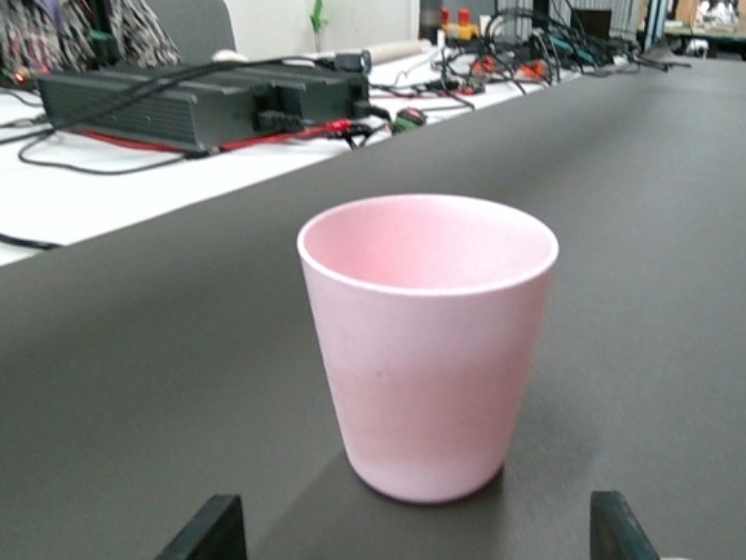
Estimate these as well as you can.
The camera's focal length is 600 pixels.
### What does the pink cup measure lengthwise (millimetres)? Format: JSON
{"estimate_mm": 99}

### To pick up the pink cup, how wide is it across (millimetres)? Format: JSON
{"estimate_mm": 65}

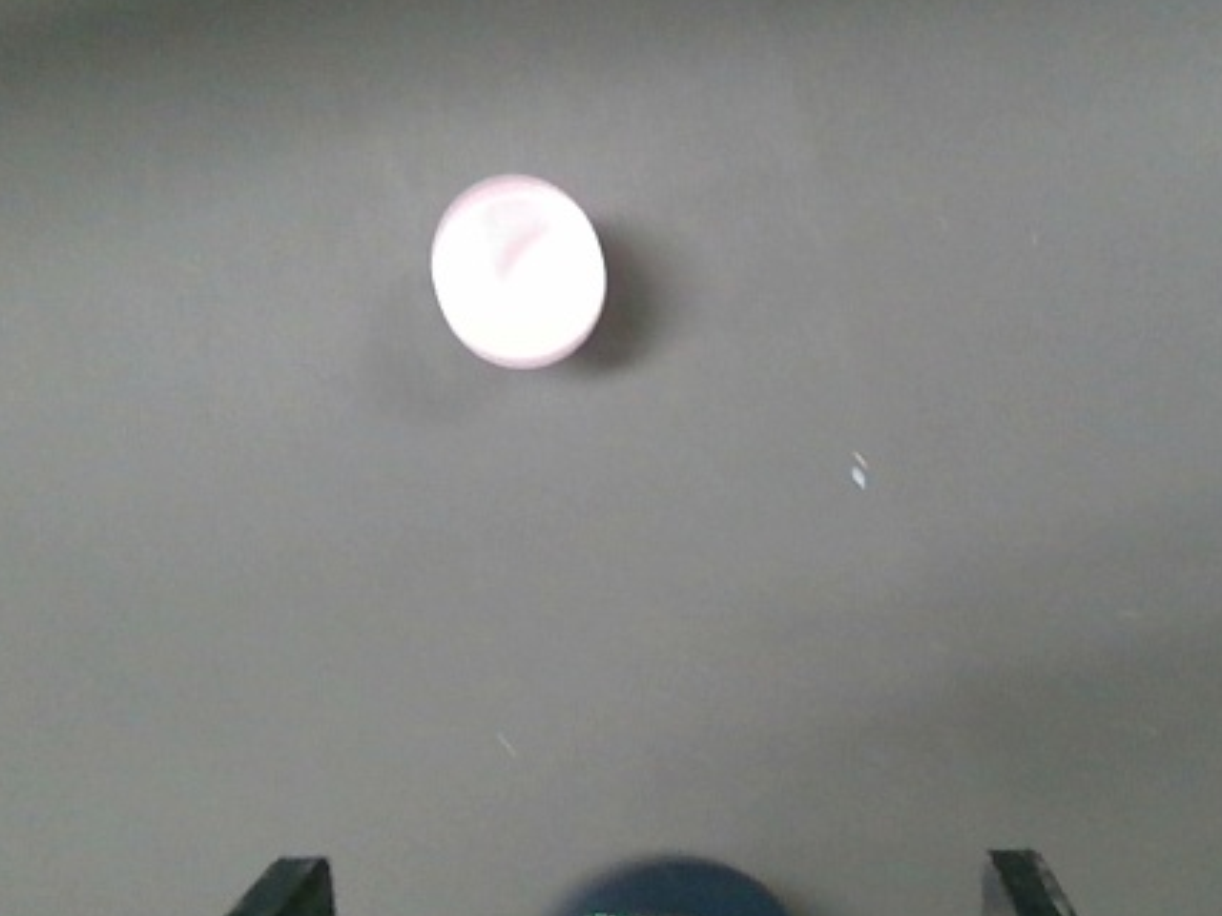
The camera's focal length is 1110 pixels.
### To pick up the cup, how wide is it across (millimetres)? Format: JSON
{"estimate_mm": 77}

